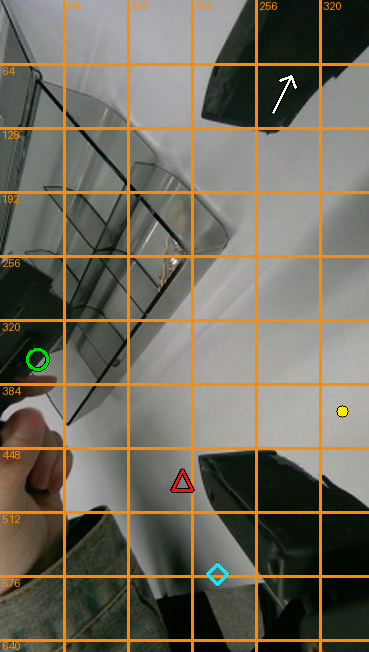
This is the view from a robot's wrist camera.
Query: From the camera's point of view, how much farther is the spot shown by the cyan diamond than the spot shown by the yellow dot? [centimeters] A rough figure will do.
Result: roughly 11 cm
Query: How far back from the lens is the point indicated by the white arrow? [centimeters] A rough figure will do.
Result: roughly 7 cm
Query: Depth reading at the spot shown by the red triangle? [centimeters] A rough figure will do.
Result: roughly 26 cm
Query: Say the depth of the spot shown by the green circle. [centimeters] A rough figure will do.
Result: roughly 15 cm
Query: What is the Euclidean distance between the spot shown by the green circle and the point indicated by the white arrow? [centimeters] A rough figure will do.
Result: roughly 14 cm
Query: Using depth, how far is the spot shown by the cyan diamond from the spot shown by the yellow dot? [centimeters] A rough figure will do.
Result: roughly 20 cm
